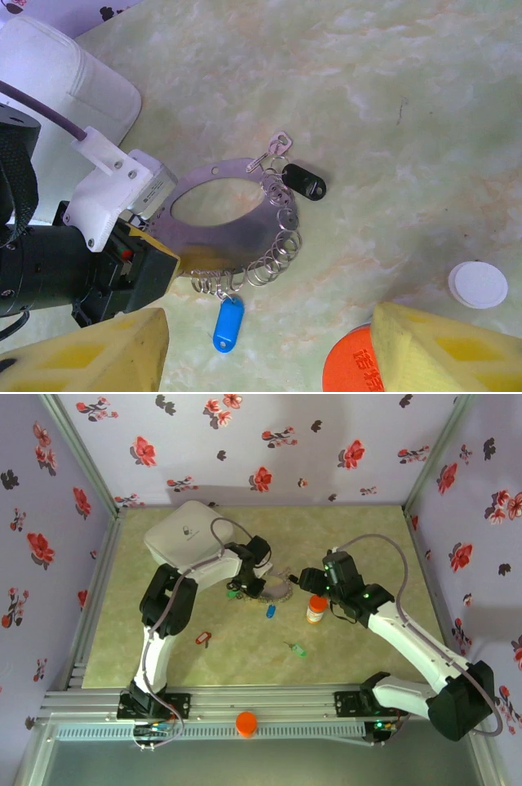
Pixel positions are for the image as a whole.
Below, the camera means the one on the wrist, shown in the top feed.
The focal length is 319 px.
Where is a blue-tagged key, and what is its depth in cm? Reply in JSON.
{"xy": [229, 322], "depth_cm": 28.1}
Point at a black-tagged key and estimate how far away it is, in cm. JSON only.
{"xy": [303, 182], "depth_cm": 28.9}
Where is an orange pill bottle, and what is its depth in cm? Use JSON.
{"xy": [359, 368], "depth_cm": 14.2}
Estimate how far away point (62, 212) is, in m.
0.253
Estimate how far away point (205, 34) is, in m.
0.403
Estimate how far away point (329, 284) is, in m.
0.262
